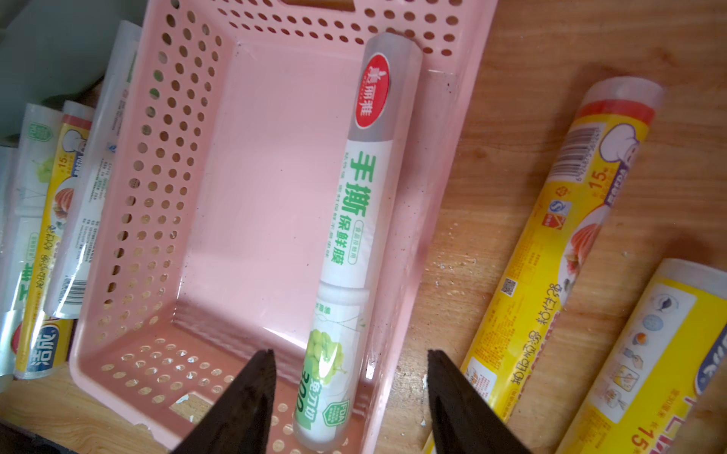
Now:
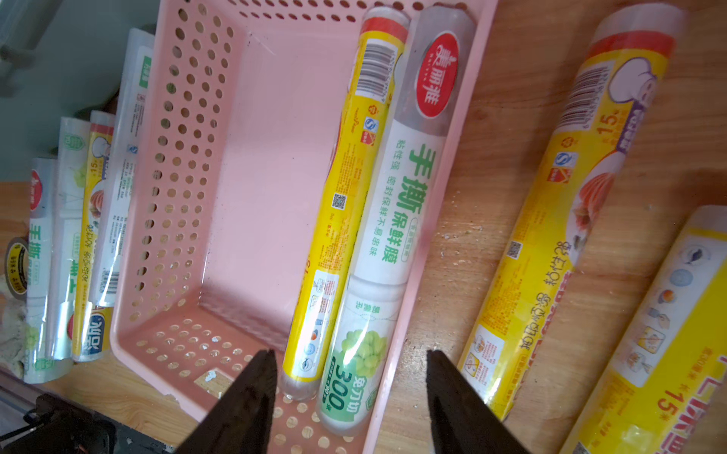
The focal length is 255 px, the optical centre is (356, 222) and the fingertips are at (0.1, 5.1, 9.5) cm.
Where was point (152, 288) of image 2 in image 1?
[122, 303]
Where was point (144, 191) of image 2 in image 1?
[120, 195]
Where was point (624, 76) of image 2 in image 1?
[613, 139]
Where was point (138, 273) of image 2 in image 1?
[109, 286]
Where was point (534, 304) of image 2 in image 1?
[526, 341]
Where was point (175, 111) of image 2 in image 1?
[161, 115]
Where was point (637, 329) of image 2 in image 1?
[613, 366]
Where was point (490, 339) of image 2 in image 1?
[483, 372]
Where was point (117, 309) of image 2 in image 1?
[81, 327]
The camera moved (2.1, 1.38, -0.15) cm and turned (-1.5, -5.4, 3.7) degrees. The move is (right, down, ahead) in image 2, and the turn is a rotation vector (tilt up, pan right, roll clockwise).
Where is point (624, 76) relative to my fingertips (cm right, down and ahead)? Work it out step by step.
Same point in image 1: (613, 139)
Lens distortion: small
With the camera's turn undone = (613, 139) rotated by (1.5, 5.4, -3.7) degrees = (663, 103)
Parallax in x = 663 − 624 = 39 px
Pixels from centre = 663 − 356 = 307 px
Depth = (focal length × move right − pixels from centre × move ahead) / parallax = (255 × 2.1 − 307 × (-0.15)) / 39 = (535.5 − (-46.05)) / 39 = 581.55 / 39 = 14.9 cm
Right of the camera ≈ 15.8 cm
Down from the camera ≈ -8.0 cm
Offset = (right, down, depth) − fingertips = (15.8, -8.0, 14.9) − (0.1, 5.1, 9.5) = (15.7, -13.1, 5.4) cm
Between the fingers? no
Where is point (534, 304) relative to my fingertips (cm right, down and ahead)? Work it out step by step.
Same point in image 1: (526, 341)
Lens distortion: small
With the camera's turn undone = (526, 341) rotated by (1.5, 5.4, -3.7) degrees = (569, 329)
Parallax in x = 569 − 534 = 35 px
Pixels from centre = 569 − 356 = 213 px
Depth = (focal length × move right − pixels from centre × move ahead) / parallax = (255 × 2.1 − 213 × (-0.15)) / 35 = (535.5 − (-31.95)) / 35 = 567.45 / 35 = 16.2 cm
Right of the camera ≈ 11.4 cm
Down from the camera ≈ 4.9 cm
Offset = (right, down, depth) − fingertips = (11.4, 4.9, 16.2) − (0.1, 5.1, 9.5) = (11.3, -0.2, 6.7) cm
Between the fingers? no
